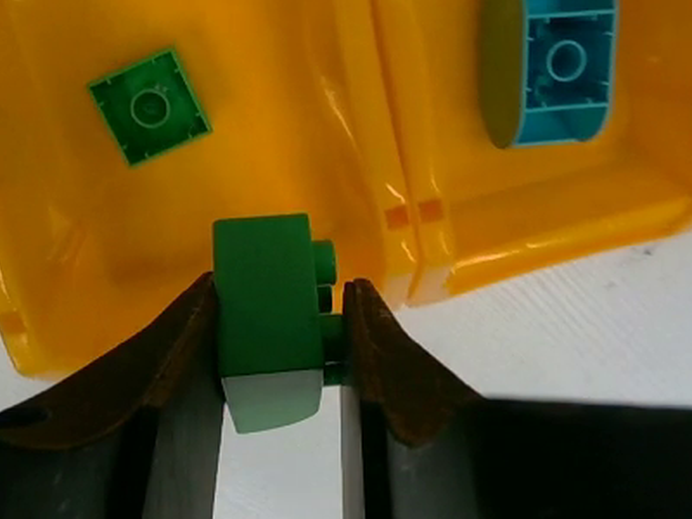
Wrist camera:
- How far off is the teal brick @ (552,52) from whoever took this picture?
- Its depth is about 217 mm.
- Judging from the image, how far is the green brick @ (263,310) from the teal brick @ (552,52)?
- Roughly 143 mm.
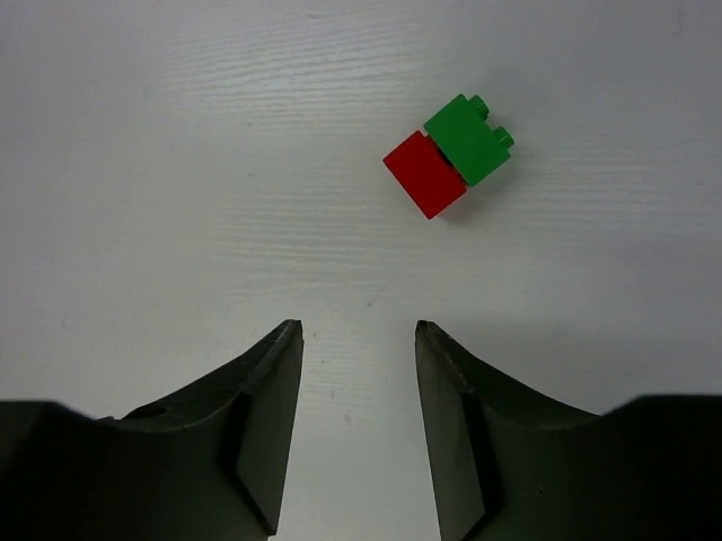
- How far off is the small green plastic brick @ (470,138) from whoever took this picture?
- Its depth is about 170 mm.
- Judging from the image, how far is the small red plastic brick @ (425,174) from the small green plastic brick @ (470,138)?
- Roughly 22 mm.
